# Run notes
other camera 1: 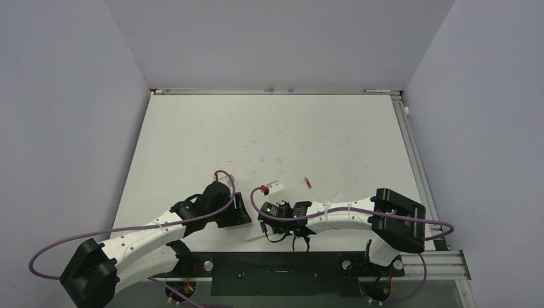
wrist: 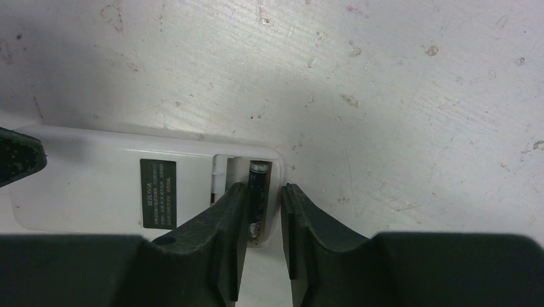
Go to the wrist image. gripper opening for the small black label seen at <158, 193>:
17 mm
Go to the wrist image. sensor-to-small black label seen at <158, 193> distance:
136 mm
